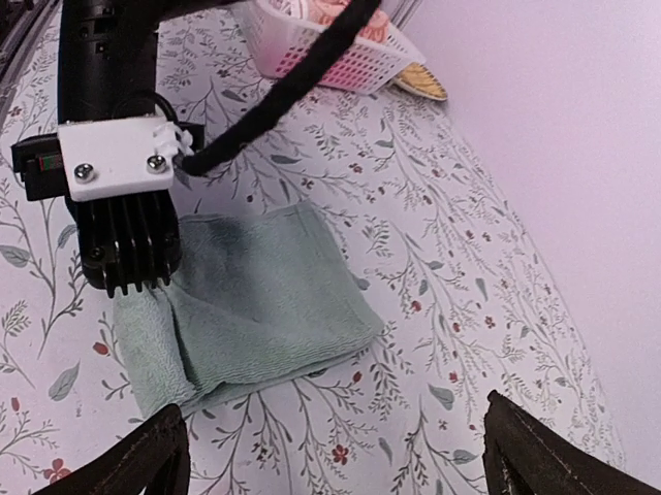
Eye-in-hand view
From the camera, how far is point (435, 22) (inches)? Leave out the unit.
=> 25.3
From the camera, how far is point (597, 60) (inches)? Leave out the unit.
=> 15.4
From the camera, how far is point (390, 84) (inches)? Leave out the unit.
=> 23.5
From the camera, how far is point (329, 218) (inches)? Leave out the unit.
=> 13.3
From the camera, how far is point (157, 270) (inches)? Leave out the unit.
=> 4.1
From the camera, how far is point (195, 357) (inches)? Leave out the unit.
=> 7.6
